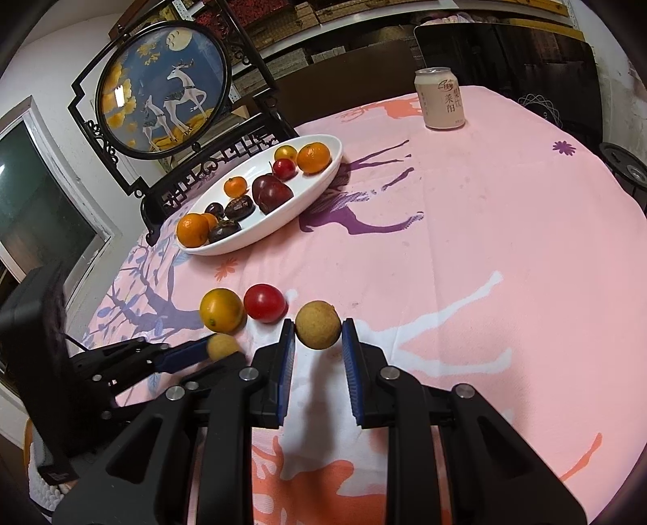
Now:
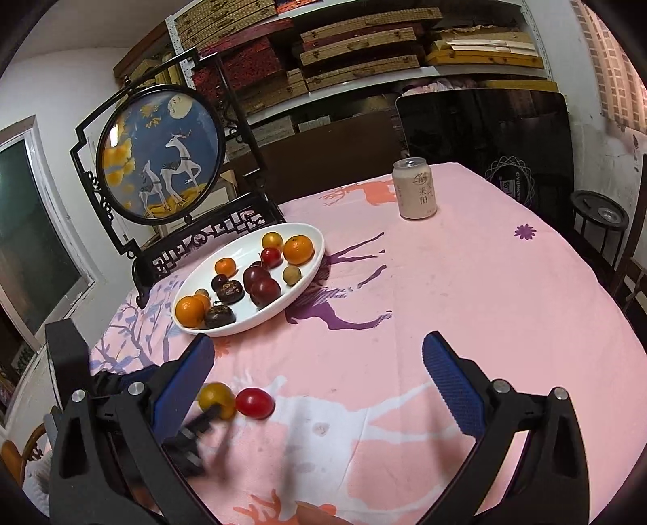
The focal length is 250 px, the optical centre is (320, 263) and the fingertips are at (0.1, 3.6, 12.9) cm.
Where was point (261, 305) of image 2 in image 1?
[270, 211]
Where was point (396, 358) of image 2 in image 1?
[431, 265]
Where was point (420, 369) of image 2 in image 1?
[459, 280]
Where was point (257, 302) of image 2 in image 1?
[266, 210]
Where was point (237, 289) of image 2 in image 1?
[246, 202]
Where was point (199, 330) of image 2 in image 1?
[202, 247]
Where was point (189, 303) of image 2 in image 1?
[190, 220]
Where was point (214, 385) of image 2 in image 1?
[217, 293]
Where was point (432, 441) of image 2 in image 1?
[478, 374]
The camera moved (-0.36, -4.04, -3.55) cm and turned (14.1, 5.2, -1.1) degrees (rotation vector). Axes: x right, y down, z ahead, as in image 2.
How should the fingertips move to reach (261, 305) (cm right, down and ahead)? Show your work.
In image 1: (270, 211)
Lens distortion: too large to triangulate
Depth: about 28.6 cm
Right of the camera: about -7.0 cm
Down from the camera: about 4.9 cm
From the fingertips = (right, down, depth) - fingertips = (-7.0, 4.9, 28.6) - (0.1, 3.6, 12.9) = (-7.1, 1.3, 15.7) cm
Between the fingers? no
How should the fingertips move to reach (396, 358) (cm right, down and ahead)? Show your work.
In image 1: (431, 265)
Lens distortion: too large to triangulate
Depth: about 19.9 cm
Right of the camera: about 6.7 cm
Down from the camera: about 8.2 cm
From the fingertips = (right, down, depth) - fingertips = (6.7, 8.2, 19.9) - (0.1, 3.6, 12.9) = (6.6, 4.6, 7.0) cm
Between the fingers? no
